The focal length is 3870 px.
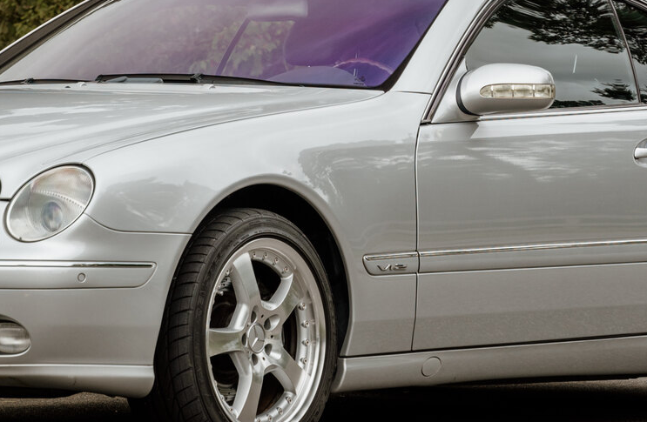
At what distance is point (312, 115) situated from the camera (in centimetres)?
1173

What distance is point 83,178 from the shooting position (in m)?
10.5

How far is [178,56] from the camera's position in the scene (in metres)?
13.2

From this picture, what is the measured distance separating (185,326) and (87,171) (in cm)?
53

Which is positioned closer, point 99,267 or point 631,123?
point 99,267

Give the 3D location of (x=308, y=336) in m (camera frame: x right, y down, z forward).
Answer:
(-0.04, 0.37, 11.52)

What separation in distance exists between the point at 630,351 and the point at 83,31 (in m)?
2.36

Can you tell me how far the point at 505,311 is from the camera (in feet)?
41.5

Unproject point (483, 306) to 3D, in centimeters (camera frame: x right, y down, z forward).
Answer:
(52, 31, 1251)

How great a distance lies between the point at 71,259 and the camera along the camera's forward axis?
10.3m

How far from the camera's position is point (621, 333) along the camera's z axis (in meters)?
13.5

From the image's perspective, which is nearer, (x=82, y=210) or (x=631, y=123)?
(x=82, y=210)

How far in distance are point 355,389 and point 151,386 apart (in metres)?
1.20

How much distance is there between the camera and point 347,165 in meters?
11.7

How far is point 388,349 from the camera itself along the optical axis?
12.0 meters

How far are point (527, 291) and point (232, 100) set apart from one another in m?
1.39

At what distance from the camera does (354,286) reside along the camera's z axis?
11.7 metres

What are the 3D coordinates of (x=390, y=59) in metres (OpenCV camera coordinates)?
(0.22, -0.50, 12.71)

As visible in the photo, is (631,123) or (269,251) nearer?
(269,251)

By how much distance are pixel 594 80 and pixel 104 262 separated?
3.82 metres

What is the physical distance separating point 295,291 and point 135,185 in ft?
3.23
